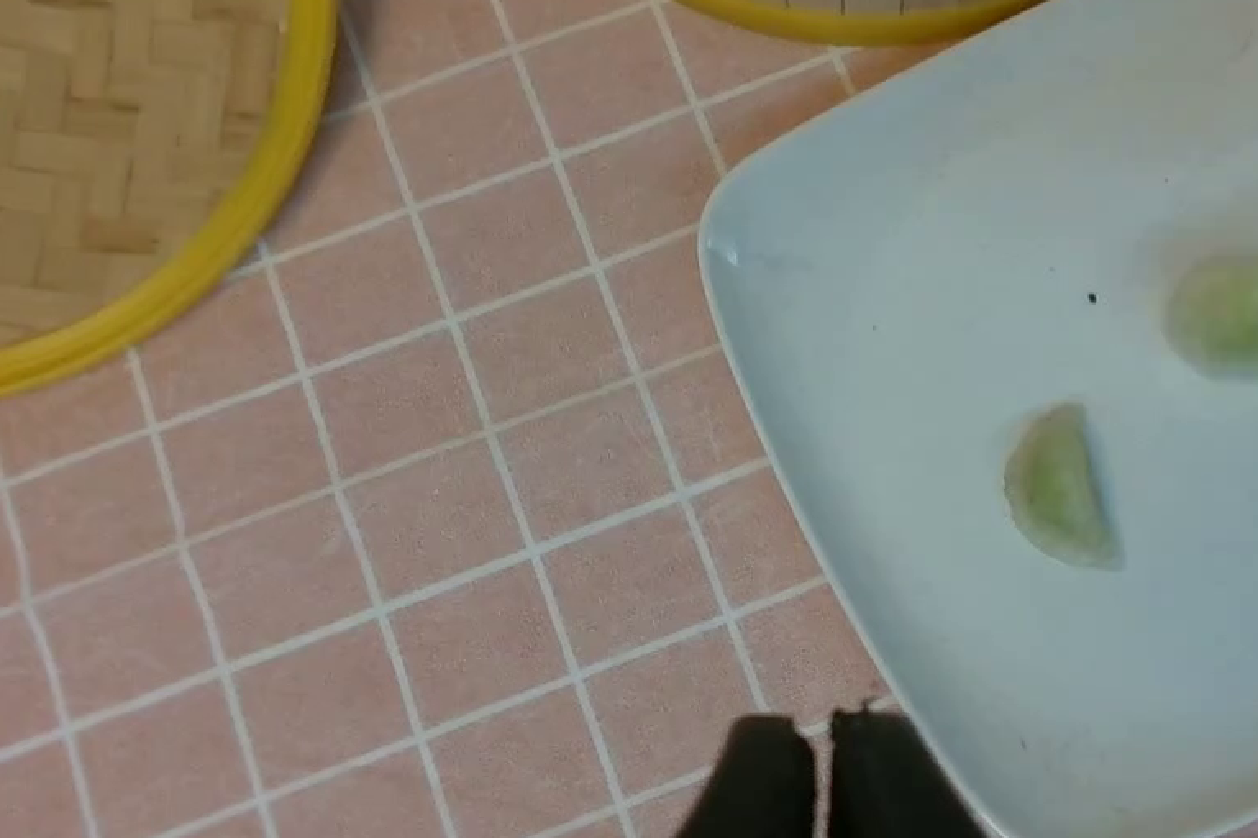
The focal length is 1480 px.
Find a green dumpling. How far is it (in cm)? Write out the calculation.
Pixel: (1053, 499)
Endpoints: (1036, 419), (1073, 564)
Span in the image = sqrt((1073 - 1036)^2 + (564 - 419)^2) = 150 px
Actual span ≈ 4.4 cm
Distance from the camera = focal length * actual span / span in the image = 1480 * 4.4 / 150 = 43.4 cm
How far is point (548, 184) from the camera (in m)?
0.466
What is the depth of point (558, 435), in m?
0.446
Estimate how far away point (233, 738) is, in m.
0.428
